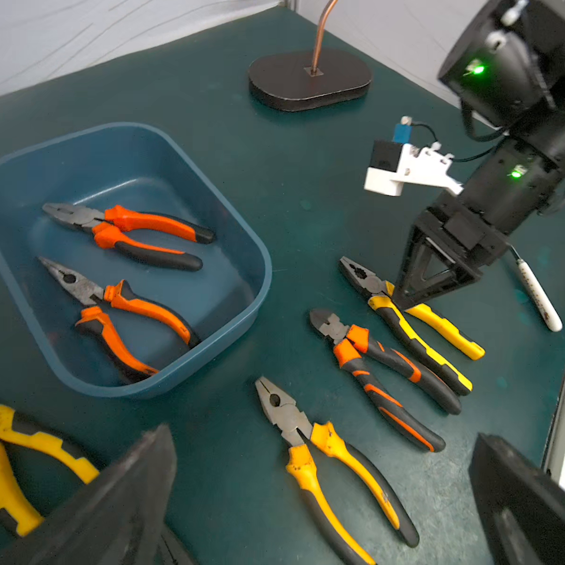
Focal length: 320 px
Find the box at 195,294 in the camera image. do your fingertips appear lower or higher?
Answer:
Lower.
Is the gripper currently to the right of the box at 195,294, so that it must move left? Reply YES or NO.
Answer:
YES.
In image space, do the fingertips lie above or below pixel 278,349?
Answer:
Below.
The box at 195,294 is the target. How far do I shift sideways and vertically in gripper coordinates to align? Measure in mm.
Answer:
125 mm left; 68 mm down.
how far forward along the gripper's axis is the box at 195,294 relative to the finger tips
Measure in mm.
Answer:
Roughly 204 mm.
